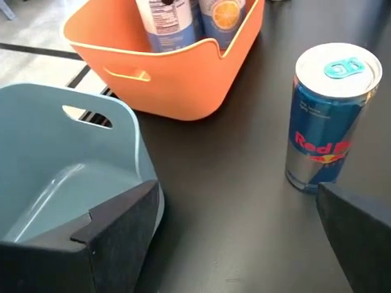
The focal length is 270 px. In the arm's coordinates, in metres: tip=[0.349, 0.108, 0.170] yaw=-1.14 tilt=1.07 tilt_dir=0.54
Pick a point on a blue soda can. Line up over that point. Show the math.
Blue soda can: at (329, 114)
Going straight down, the gripper lands at: (261, 287)
Offset right in the picture ~ 0.058 m
Offset up in the picture ~ 0.070 m
Picture right, in the arm's axes = (cos(yaw), sin(yaw)) = (cos(-1.14), sin(-1.14)) = (0.418, -0.909)
Picture up, in the arm's axes = (-sin(yaw), cos(yaw)) = (0.909, 0.418)
Move = offset right * picture right + offset up * picture up = 0.058 * (0.418, -0.909) + 0.070 * (0.909, 0.418) = (0.088, -0.023) m
Goal = tip + move = (0.349, 0.108) + (0.088, -0.023) = (0.437, 0.085) m
Distance to move = sqrt(0.088**2 + (-0.023)**2) = 0.091 m
Lined up before moving (within 0.02 m)? 0.091 >= 0.02, so no
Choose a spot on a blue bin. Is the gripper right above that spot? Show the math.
Blue bin: at (25, 164)
Going straight down, the gripper lands at: (261, 287)
Offset right in the picture ~ -0.238 m
Offset up in the picture ~ 0.116 m
Picture right, in the arm's axes = (cos(yaw), sin(yaw)) = (cos(-1.14), sin(-1.14)) = (0.418, -0.909)
Picture up, in the arm's axes = (-sin(yaw), cos(yaw)) = (0.909, 0.418)
Move = offset right * picture right + offset up * picture up = -0.238 * (0.418, -0.909) + 0.116 * (0.909, 0.418) = (0.006, 0.265) m
Goal = tip + move = (0.349, 0.108) + (0.006, 0.265) = (0.355, 0.373) m
Distance to move = sqrt(0.006**2 + 0.265**2) = 0.265 m
Lined up (within 0.02 m)? 0.265 >= 0.02, so no
